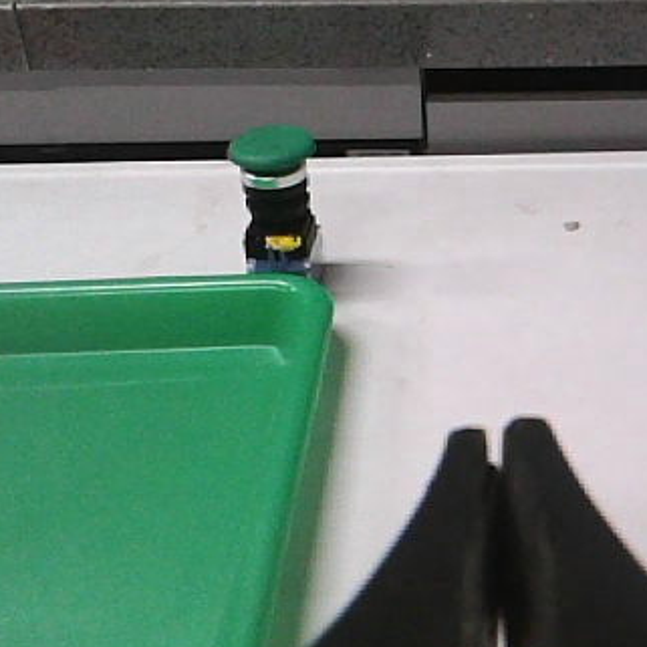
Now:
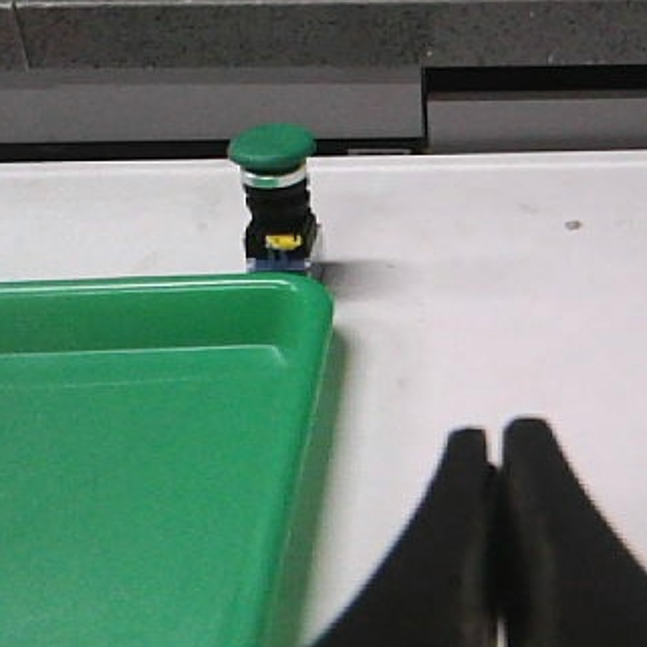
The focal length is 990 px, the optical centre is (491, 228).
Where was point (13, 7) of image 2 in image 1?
[13, 8]
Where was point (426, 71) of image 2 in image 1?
[425, 72]
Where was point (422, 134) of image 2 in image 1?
[421, 135]
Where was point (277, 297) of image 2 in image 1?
[276, 298]
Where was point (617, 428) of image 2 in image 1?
[616, 428]
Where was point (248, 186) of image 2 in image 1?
[248, 187]
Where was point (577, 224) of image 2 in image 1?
[576, 225]
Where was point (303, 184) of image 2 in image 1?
[303, 185]
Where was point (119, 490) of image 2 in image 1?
[119, 491]
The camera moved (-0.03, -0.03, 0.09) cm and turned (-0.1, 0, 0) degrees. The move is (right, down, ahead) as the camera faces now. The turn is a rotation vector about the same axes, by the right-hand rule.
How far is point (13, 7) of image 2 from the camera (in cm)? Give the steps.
Same point in image 1: (13, 8)
Lens distortion: small
Corrected for the turn = (13, 8) rotated by (0.1, 0, 0) degrees = (13, 6)
Parallax in y = 6 - 7 = -1 px, too small to triangulate
Depth ≈ 54.7 cm
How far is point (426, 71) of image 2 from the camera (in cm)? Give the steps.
Same point in image 1: (425, 72)
Lens distortion: small
Corrected for the turn = (425, 72) rotated by (0.1, 0, 0) degrees = (425, 70)
Parallax in x = 425 - 426 = -1 px, too small to triangulate
Depth ≈ 58.7 cm
